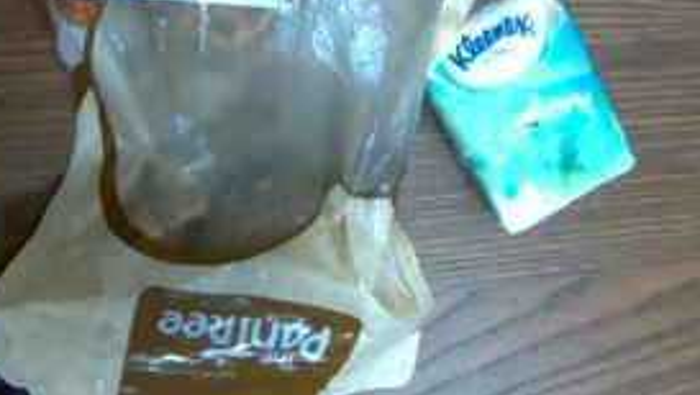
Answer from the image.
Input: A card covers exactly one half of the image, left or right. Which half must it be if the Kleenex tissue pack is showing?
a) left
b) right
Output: a
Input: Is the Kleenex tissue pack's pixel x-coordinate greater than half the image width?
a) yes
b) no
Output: a
